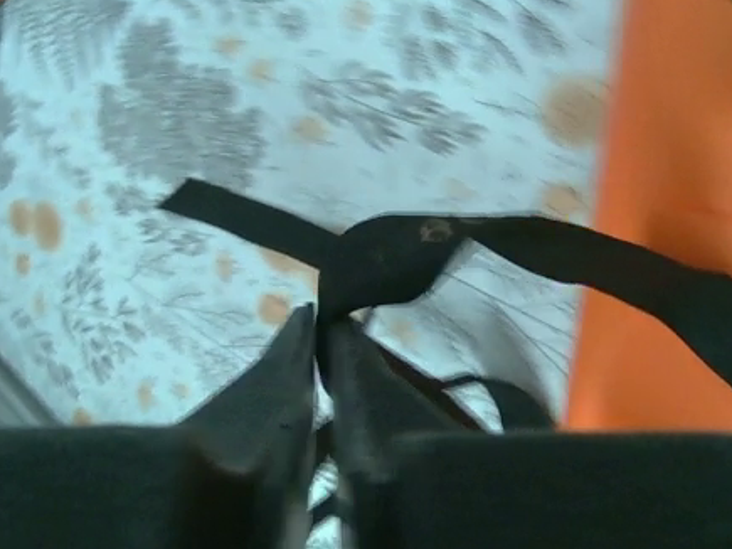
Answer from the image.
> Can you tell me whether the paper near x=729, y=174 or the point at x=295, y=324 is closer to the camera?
The point at x=295, y=324.
